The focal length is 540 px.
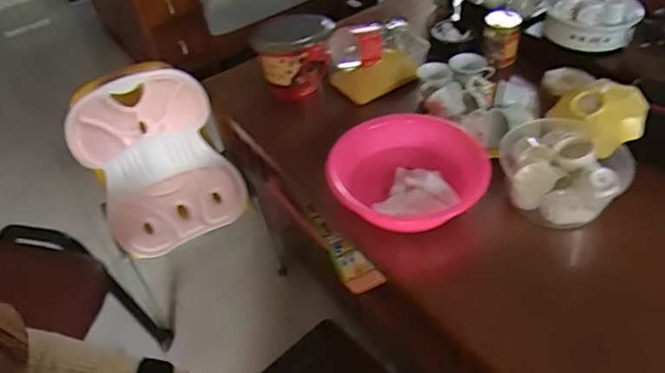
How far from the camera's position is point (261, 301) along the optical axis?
1.79 meters

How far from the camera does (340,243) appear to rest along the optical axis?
121.3 cm

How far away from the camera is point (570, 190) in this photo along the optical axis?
1046 millimetres

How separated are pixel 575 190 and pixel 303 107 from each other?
70.7cm

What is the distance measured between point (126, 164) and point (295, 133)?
19.30 inches

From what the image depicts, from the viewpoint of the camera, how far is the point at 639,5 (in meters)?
1.33

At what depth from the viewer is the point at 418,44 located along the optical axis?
141.7 cm

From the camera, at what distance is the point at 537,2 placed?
152.0 cm

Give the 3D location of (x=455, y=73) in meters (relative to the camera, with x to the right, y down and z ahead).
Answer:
(0.307, -0.283, 1.342)

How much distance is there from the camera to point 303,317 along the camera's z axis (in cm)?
184.8

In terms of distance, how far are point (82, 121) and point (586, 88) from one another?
113.3 cm

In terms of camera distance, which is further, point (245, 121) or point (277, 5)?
point (277, 5)

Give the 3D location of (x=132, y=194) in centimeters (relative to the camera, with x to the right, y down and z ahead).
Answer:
(-55.8, 2.3, 150.0)

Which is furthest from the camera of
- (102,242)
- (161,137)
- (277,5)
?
(277,5)

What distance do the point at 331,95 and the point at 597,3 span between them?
70.9 cm

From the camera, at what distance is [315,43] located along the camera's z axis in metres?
1.30

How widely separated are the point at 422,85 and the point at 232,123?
506 mm

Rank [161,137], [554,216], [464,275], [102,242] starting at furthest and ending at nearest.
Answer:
[102,242]
[161,137]
[464,275]
[554,216]

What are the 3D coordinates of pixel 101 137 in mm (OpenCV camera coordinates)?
(-562, -119, 1305)

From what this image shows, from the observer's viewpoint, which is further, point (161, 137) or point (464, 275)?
point (161, 137)

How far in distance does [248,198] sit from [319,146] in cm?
24.6

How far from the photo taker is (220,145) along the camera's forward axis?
1.52 metres

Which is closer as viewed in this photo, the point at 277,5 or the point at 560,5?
the point at 560,5
